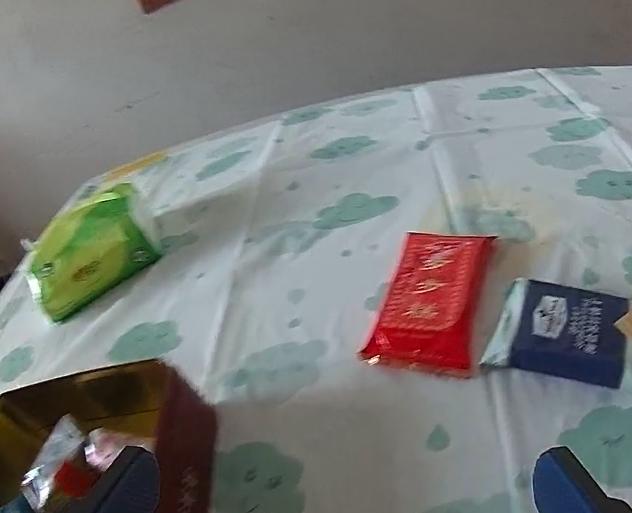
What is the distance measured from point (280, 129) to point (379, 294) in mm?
335

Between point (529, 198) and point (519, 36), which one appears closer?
point (529, 198)

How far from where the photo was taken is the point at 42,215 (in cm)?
162.8

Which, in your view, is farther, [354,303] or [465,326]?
[354,303]

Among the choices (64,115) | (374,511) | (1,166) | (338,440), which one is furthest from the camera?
(1,166)

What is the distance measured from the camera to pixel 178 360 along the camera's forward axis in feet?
0.980

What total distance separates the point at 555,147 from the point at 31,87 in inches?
62.28

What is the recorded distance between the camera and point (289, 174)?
0.447 metres

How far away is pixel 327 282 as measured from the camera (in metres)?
0.310

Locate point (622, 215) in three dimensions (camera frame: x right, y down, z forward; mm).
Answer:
(217, -37, 270)

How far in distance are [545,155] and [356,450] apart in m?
0.294

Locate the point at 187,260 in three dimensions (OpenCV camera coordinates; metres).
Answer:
(-0.114, 0.002, 0.391)

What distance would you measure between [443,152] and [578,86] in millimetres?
222

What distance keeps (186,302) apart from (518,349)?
248mm

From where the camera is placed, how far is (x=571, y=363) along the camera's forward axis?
187 mm

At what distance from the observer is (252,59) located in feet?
3.847

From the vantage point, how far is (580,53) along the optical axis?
3.261ft

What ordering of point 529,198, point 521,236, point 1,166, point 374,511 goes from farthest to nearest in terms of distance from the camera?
1. point 1,166
2. point 529,198
3. point 521,236
4. point 374,511

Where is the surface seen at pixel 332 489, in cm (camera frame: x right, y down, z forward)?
(0.7, 11.1, 19.6)

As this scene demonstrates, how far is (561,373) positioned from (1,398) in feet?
1.180

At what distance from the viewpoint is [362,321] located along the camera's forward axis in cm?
27.2

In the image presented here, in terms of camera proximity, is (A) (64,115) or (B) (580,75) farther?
(A) (64,115)

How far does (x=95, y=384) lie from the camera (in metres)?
0.250
